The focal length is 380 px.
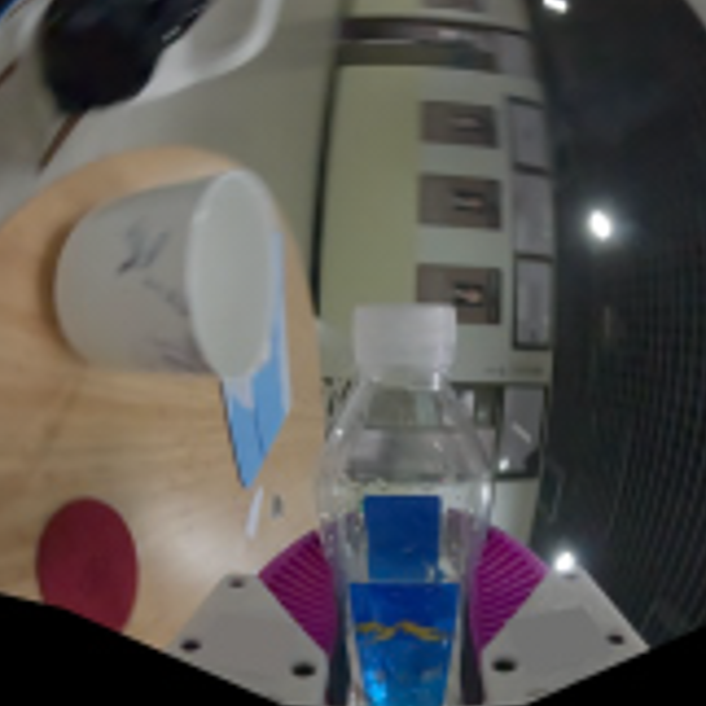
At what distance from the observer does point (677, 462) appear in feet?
6.466

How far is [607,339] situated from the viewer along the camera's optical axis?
10.099 ft

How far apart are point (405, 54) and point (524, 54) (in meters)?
1.689

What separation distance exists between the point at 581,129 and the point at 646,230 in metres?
1.597

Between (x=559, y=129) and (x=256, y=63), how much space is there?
356.9cm

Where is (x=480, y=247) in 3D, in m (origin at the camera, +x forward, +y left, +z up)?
(4.264, -1.476, 1.268)

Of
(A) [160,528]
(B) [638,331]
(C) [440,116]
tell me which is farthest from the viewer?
(C) [440,116]

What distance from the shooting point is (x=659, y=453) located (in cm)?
220.2

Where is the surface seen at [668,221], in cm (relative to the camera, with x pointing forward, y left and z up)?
(201.7, -231.8, 105.2)

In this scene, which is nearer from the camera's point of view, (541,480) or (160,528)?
(160,528)

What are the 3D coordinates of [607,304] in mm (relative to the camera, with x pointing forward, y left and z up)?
(3064, -2397, 496)

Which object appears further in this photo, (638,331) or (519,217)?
(519,217)

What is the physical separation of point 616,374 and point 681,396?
94.6 centimetres

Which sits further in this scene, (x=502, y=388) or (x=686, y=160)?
(x=502, y=388)

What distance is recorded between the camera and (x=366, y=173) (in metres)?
4.255

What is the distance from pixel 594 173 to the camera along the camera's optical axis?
2.991 m

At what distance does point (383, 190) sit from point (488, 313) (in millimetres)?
1939

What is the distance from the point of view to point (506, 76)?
3825 mm

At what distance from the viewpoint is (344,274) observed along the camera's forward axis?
446.4cm

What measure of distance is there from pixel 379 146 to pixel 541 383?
358.7cm

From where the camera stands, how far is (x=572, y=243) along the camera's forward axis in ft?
11.963

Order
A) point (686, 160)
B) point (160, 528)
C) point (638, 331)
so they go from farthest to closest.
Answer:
1. point (638, 331)
2. point (686, 160)
3. point (160, 528)

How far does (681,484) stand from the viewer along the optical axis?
1.878m
